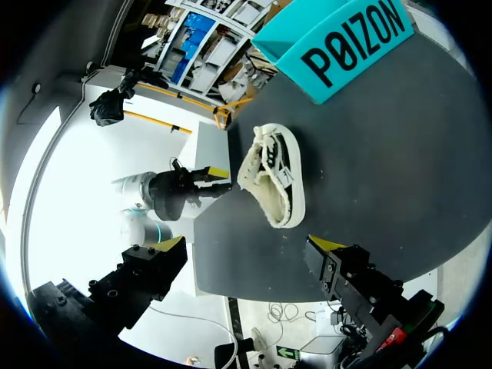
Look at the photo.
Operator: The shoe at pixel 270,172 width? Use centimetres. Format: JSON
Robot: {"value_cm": 14.1}
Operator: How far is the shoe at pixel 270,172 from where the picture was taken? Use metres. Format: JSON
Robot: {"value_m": 0.296}
